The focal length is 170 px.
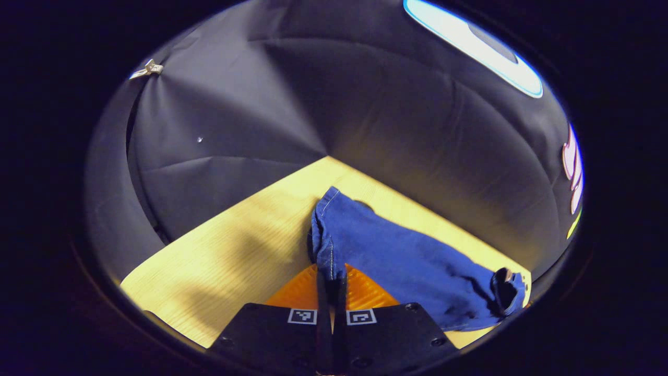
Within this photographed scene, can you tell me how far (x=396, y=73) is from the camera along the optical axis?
6.98 inches

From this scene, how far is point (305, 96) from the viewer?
274 mm

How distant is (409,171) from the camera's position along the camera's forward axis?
31.8cm

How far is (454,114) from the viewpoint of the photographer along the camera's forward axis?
18.1cm

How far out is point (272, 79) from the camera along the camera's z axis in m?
0.24

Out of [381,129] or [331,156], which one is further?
[331,156]

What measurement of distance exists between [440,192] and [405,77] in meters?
0.27

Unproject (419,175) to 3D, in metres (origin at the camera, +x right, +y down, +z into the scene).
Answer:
(0.179, -0.035, 0.312)

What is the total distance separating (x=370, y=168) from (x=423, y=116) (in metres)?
0.18

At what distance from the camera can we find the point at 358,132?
30.3 centimetres

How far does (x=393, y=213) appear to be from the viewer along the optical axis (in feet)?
1.10

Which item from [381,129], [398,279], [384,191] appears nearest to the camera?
[398,279]

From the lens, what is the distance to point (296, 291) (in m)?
0.09

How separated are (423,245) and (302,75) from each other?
15.94 inches

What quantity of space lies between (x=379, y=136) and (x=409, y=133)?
0.188 ft

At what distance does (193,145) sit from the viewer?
0.887ft

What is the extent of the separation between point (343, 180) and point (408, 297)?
0.950ft

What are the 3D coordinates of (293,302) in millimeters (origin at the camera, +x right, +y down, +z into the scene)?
(-22, 71, 71)

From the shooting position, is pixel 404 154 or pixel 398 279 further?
pixel 404 154

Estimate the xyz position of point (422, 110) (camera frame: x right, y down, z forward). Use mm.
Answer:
(141, -143, 208)

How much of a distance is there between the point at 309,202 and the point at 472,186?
12.91 inches

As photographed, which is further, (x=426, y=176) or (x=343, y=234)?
(x=426, y=176)

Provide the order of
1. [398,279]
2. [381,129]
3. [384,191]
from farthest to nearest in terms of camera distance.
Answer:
[384,191] > [381,129] > [398,279]
